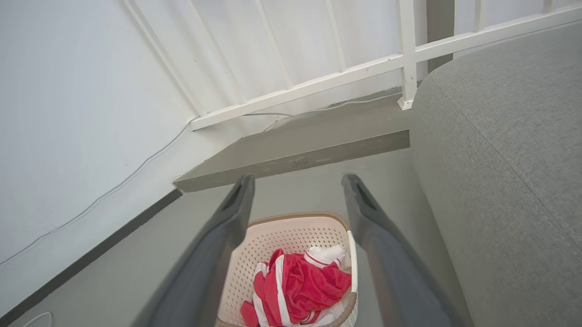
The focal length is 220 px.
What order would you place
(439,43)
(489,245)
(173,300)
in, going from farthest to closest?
(439,43), (489,245), (173,300)

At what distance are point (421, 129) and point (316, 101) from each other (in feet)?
2.18

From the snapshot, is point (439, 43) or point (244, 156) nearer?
point (439, 43)

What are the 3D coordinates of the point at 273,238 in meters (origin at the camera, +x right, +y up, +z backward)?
(-0.042, -0.182, -0.521)

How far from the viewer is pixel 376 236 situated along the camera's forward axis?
0.07m

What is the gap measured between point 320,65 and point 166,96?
63.7 cm

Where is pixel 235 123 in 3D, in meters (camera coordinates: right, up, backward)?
(-0.266, 0.178, -1.052)

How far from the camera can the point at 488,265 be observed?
0.24 metres

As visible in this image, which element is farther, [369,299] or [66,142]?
[66,142]

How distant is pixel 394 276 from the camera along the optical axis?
6.2 centimetres

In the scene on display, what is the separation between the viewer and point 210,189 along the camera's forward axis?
3.171 ft

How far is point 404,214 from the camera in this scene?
555 mm

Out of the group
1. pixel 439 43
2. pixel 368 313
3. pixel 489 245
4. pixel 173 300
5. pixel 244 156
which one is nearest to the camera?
pixel 173 300

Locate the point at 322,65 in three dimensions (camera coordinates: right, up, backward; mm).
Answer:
(129, 411, -946)

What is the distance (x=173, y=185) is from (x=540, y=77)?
1.12 meters

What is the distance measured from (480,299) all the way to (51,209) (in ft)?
3.92

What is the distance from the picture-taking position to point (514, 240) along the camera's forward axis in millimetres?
202

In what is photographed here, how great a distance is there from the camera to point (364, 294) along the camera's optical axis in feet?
1.46

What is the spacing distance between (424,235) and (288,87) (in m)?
0.61

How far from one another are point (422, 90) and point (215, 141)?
851mm

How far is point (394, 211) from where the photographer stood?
570mm

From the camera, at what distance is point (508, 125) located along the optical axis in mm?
246

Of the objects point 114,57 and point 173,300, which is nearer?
point 173,300
